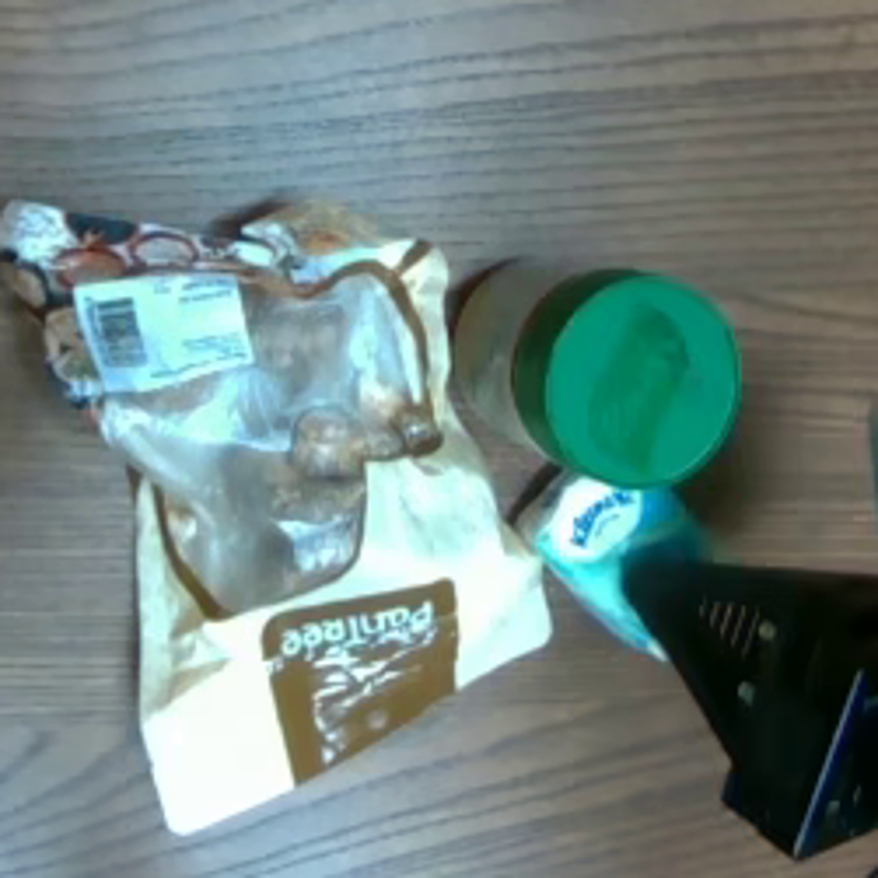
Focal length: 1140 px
> From the wrist camera view, can you tell which is longer in reality, the jar lid or the white barcode label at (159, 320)?
jar lid
> From the jar lid at (624, 355) to the white barcode label at (159, 320): what is the 3D move in camera-relative left/right, up/down and forward/back? Use centimeters. Positive means right and up and forward.
[-14.0, 1.0, 0.5]
